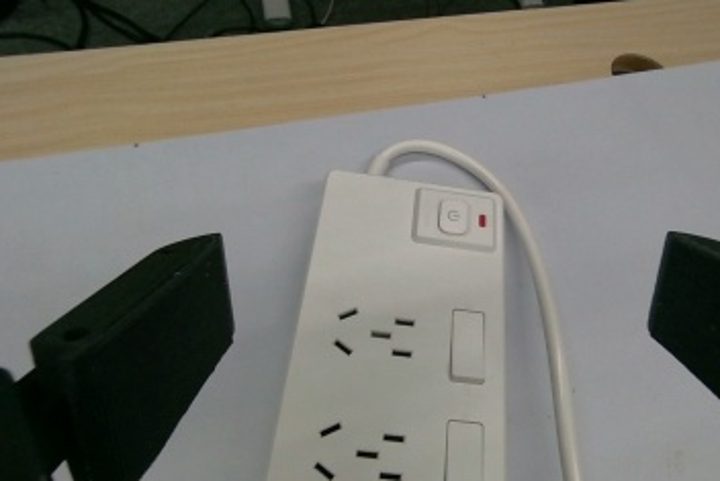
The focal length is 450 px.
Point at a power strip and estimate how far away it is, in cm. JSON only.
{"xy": [391, 416], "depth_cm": 16.3}
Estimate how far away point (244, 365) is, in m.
0.189
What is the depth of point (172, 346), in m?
0.073
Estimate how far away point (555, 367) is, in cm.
17.8
